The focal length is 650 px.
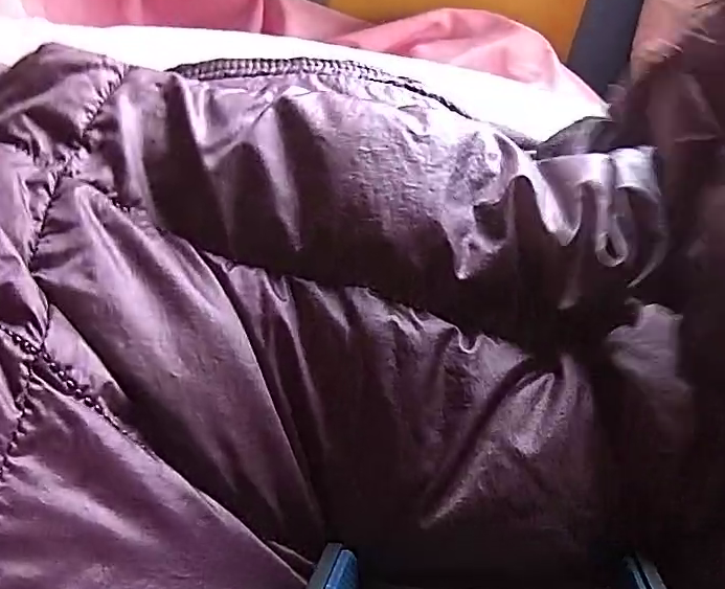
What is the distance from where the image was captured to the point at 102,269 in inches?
4.21

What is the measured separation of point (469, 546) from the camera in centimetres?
10.4

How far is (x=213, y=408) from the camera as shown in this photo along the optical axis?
0.103 metres

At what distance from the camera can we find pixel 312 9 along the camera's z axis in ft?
2.660

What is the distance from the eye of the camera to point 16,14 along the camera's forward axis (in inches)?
19.30

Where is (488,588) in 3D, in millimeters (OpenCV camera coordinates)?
(22, 53, 107)

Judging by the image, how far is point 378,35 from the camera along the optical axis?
2.572 feet

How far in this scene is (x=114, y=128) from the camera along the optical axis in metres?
0.120

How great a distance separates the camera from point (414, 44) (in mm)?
790

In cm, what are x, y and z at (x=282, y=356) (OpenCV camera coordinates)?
(-1.4, 1.0, 10.9)

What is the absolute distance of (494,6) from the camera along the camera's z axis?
2.855 ft

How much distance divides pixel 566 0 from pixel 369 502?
956mm

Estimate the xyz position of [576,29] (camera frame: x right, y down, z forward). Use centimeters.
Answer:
(30.6, -42.1, 89.8)
